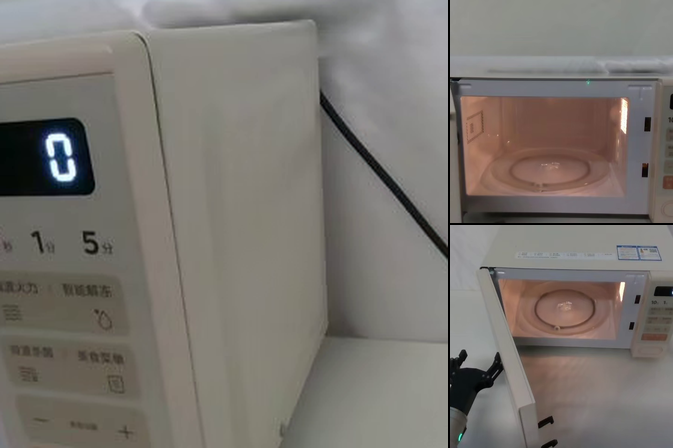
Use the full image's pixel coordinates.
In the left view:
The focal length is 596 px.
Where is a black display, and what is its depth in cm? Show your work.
Position in the image: (23, 159)
Edges: (19, 120), (24, 196)
Size in the image = √((24 - 19)² + (196 - 120)²) = 76 px
Physical size ≈ 2.4 cm
Distance from the camera = focal length · physical size / size in the image = 596 · 2.4 / 76 = 18.8 cm
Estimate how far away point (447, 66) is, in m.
0.397
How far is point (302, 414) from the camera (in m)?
0.423
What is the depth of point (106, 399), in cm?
22.1
